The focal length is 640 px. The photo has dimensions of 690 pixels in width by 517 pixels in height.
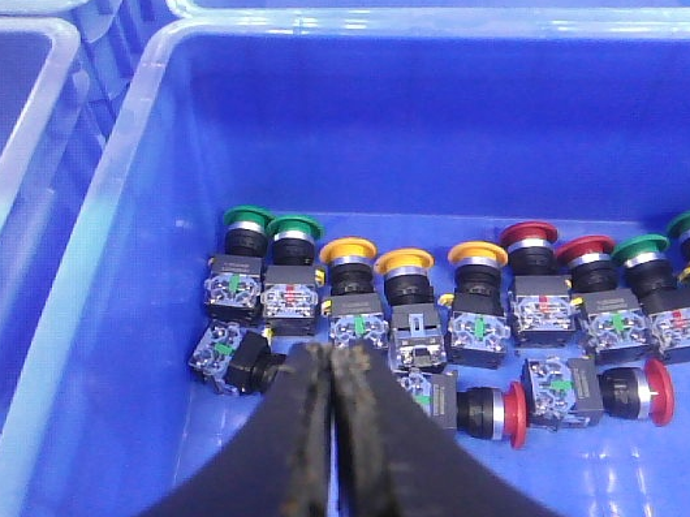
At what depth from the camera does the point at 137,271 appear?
0.302 metres

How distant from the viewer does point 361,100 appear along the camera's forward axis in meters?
0.378

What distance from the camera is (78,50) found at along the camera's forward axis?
0.342 meters

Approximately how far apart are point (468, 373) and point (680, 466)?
125mm

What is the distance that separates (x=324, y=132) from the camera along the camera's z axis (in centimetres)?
39.9

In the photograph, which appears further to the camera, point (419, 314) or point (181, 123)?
point (419, 314)

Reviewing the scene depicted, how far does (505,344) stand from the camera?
1.276 feet

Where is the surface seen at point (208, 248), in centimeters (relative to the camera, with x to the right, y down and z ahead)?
(-9.0, -0.7, 42.1)

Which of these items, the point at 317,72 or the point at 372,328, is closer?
the point at 317,72

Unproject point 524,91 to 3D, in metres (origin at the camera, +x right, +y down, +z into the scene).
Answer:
(0.103, -0.096, 0.368)

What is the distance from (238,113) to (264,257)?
0.096 m

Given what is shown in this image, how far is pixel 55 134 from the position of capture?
1.061ft

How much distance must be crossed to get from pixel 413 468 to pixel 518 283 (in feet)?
1.143

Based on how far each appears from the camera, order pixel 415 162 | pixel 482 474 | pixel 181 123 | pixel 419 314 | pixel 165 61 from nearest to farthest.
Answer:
1. pixel 482 474
2. pixel 165 61
3. pixel 181 123
4. pixel 419 314
5. pixel 415 162

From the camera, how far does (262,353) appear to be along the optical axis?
1.251 ft

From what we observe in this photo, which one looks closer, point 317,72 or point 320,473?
point 320,473

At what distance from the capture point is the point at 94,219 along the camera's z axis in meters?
0.272

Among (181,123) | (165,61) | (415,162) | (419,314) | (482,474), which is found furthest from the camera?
(415,162)

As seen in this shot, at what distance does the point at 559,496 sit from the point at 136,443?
9.04 inches

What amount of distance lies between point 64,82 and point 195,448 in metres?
0.215

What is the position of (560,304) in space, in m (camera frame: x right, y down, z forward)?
(0.132, 0.028, 0.399)

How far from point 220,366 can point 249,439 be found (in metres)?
0.300

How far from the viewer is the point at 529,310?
1.301 feet
